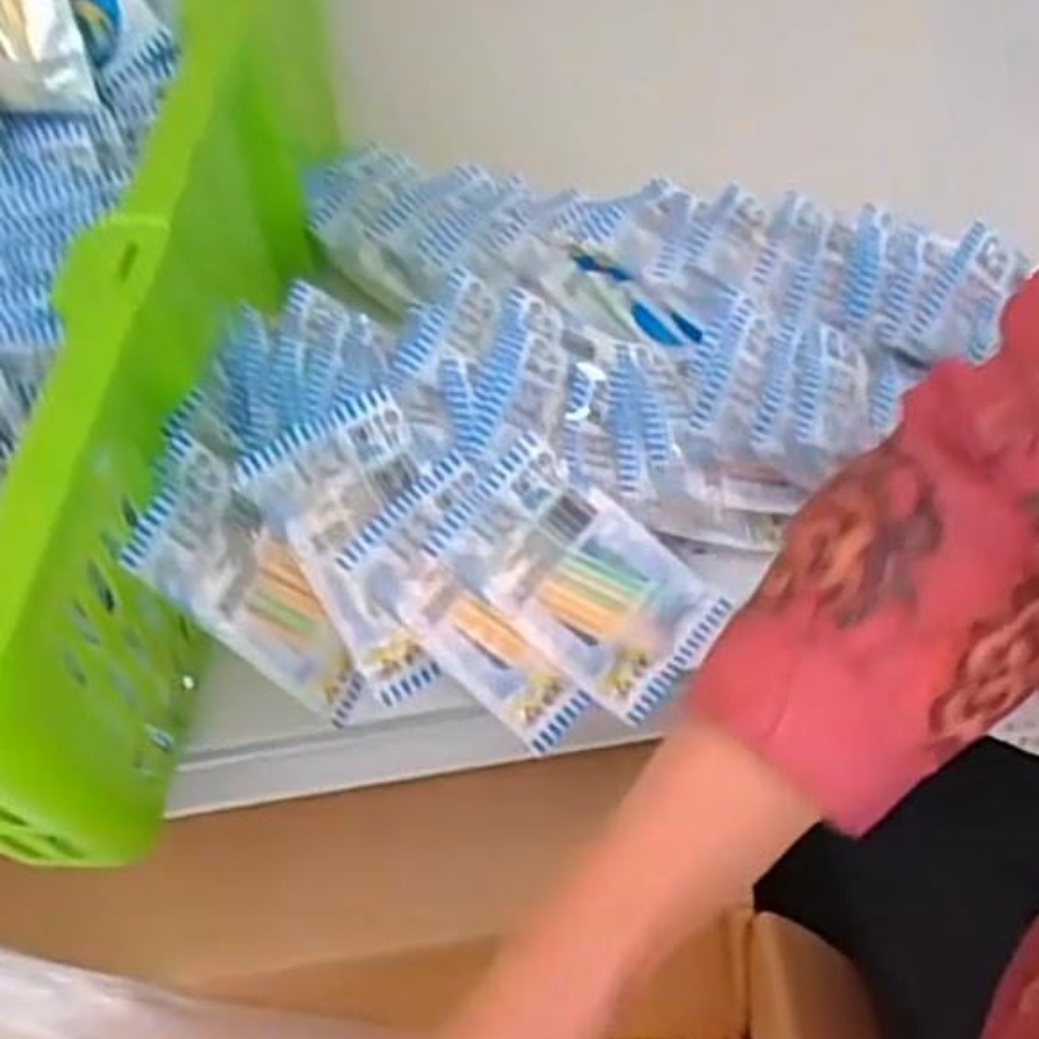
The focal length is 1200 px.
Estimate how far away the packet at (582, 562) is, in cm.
45.5
